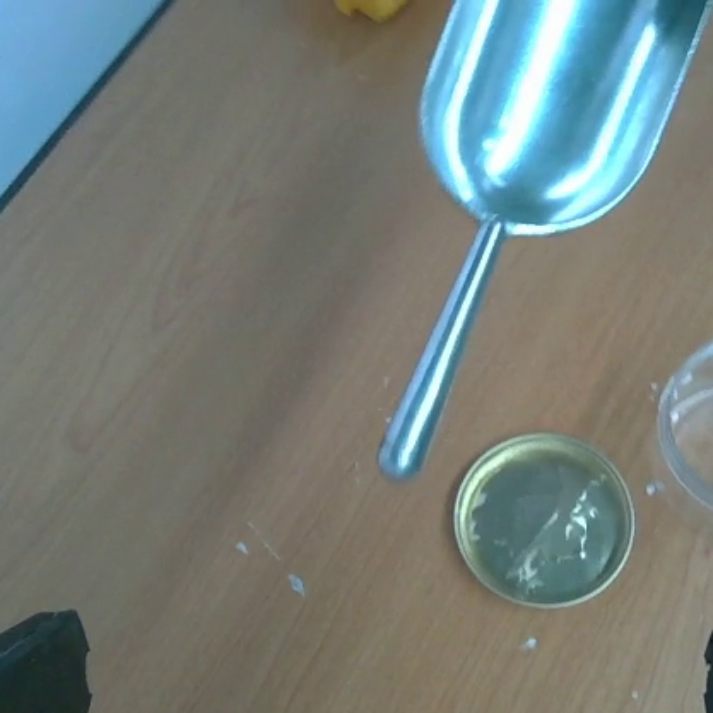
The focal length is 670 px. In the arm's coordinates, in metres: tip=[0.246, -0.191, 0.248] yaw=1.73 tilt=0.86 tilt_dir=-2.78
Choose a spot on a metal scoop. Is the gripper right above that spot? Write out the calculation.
Metal scoop: at (548, 94)
Where the gripper would land: (515, 685)
Offset right in the image ≈ 0.032 m
Offset up in the image ≈ 0.136 m
Image right, in the arm's axes = (cos(yaw), sin(yaw)) = (cos(1.73), sin(1.73)) = (-0.159, 0.987)
Image up, in the arm's axes = (-sin(yaw), cos(yaw)) = (-0.987, -0.159)
Move = offset right · image right + offset up · image up = 0.032 · (-0.159, 0.987) + 0.136 · (-0.987, -0.159) = (-0.139, 0.010) m
New position = tip + move = (0.246, -0.191) + (-0.139, 0.010) = (0.107, -0.181) m
Distance to move = √((-0.139)² + 0.010²) = 0.139 m
Lined up (within 0.02 m)? 0.139 ≥ 0.02, so no
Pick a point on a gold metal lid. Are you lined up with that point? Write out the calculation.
Gold metal lid: at (544, 508)
Where the gripper would land: (515, 685)
Offset right in the image ≈ 0.019 m
Offset up in the image ≈ 0.083 m
Image right, in the arm's axes = (cos(yaw), sin(yaw)) = (cos(1.73), sin(1.73)) = (-0.159, 0.987)
Image up, in the arm's axes = (-sin(yaw), cos(yaw)) = (-0.987, -0.159)
Move = offset right · image right + offset up · image up = 0.019 · (-0.159, 0.987) + 0.083 · (-0.987, -0.159) = (-0.085, 0.006) m
New position = tip + move = (0.246, -0.191) + (-0.085, 0.006) = (0.161, -0.185) m
Distance to move = √((-0.085)² + 0.006²) = 0.085 m
Lined up (within 0.02 m)? 0.085 ≥ 0.02, so no
